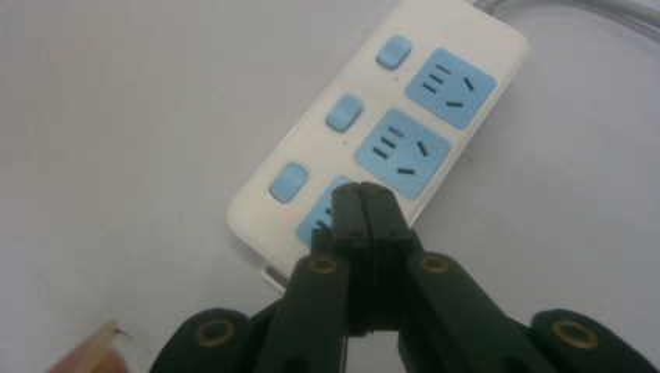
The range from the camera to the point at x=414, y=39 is 17 centimeters.
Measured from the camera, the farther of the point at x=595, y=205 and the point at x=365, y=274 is the point at x=595, y=205.
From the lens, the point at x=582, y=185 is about 18 centimeters away.
